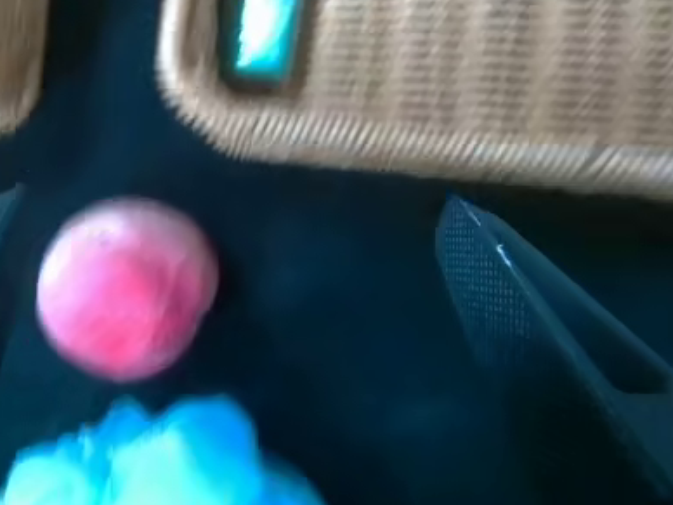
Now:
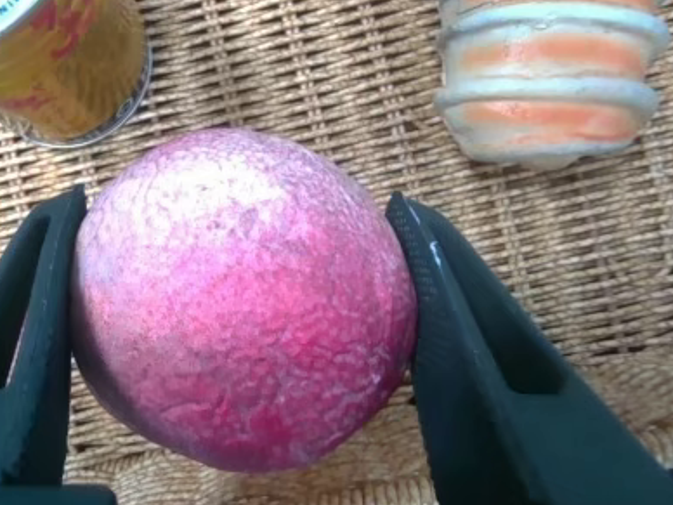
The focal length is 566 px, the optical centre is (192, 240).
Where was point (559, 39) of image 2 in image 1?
out of view
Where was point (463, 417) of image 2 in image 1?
on the gripper
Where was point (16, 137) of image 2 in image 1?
out of view
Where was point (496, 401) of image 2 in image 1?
on the gripper
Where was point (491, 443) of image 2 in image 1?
on the gripper
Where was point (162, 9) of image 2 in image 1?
out of view
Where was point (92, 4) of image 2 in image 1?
out of view
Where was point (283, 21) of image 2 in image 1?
out of view
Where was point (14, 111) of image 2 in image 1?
out of view
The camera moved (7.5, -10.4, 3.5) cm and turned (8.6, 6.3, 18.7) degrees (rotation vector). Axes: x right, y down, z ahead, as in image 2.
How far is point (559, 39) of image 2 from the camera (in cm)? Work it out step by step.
In image 1: out of view, so can't triangulate
Estimated depth ~ 16.3 cm
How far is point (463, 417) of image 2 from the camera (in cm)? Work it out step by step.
In image 1: it moves with the camera, so can't triangulate
Estimated depth ~ 8.9 cm
